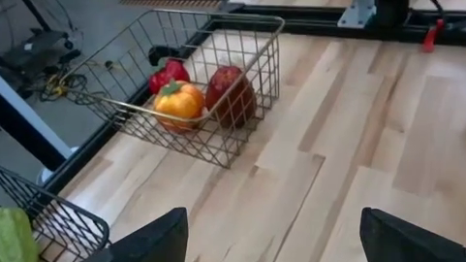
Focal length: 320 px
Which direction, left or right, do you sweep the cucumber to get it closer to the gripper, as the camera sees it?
Right.

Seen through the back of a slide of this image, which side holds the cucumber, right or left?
Right.

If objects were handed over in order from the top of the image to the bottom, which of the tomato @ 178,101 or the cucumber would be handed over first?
The tomato.

